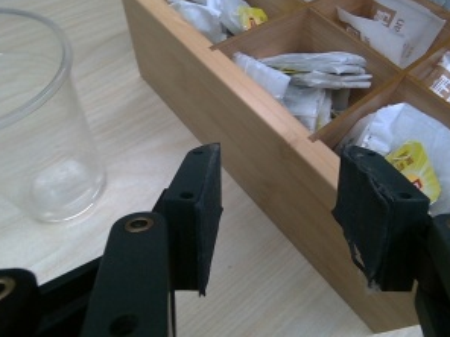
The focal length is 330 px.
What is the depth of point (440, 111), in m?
0.162
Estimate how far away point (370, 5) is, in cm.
22.5
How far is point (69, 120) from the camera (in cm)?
13.8
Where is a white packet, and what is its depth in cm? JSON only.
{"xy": [266, 75], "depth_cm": 16.1}
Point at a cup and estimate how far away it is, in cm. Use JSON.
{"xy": [12, 135], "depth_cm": 11.5}
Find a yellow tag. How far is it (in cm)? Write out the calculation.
Pixel: (409, 158)
Edge pixels: (400, 148), (440, 187)
Size in pixels = √((440 − 400)² + (187 − 148)²) = 56 px
True size ≈ 2.2 cm
Distance from the camera = focal length × true size / size in pixels = 330 × 2.2 / 56 = 13.0 cm
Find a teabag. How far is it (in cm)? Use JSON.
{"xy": [405, 15], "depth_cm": 21.4}
